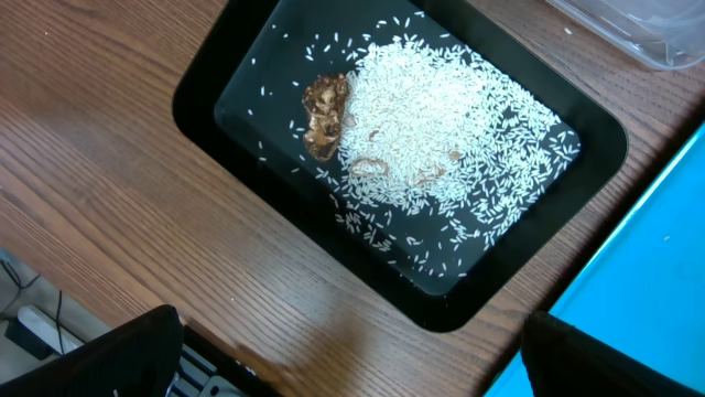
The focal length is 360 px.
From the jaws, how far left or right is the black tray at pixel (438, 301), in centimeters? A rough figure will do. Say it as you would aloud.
seven centimetres to the right

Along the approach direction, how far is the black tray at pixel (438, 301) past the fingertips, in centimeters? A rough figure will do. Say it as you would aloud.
fifteen centimetres

